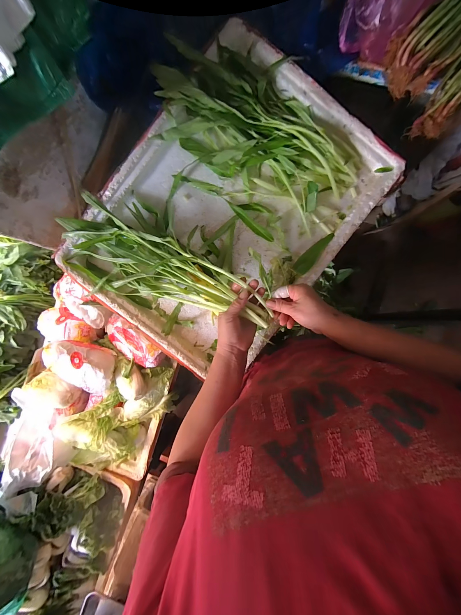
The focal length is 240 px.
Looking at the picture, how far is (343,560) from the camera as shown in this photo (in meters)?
0.143

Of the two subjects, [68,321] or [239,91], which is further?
[68,321]

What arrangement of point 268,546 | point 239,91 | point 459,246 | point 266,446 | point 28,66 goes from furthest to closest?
point 459,246 → point 239,91 → point 28,66 → point 266,446 → point 268,546

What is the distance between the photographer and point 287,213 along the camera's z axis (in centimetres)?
50.3

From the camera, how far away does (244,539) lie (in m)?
0.162

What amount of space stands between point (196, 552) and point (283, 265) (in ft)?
1.462

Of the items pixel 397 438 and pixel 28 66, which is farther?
pixel 28 66

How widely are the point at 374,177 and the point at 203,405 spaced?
1.823ft

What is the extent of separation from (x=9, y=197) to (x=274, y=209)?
498 millimetres

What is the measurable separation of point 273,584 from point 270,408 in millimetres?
105

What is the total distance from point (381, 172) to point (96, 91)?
606mm

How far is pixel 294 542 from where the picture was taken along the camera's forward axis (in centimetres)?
15.5

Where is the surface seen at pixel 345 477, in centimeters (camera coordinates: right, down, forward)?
(8.0, 11.9, 16.8)

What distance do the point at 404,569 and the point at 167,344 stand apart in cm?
42.8

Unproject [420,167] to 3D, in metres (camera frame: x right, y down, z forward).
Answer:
(0.542, -0.400, 0.685)

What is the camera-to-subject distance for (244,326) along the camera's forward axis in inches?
16.83

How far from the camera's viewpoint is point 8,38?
194 mm

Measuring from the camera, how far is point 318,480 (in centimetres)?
17.1

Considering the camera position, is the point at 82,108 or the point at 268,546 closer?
the point at 268,546

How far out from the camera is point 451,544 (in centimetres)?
13.3

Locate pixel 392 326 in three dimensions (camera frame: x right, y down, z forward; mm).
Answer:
(791, 91, 1176)

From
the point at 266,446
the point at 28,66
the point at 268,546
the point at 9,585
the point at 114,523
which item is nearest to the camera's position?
the point at 268,546

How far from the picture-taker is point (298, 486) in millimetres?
172
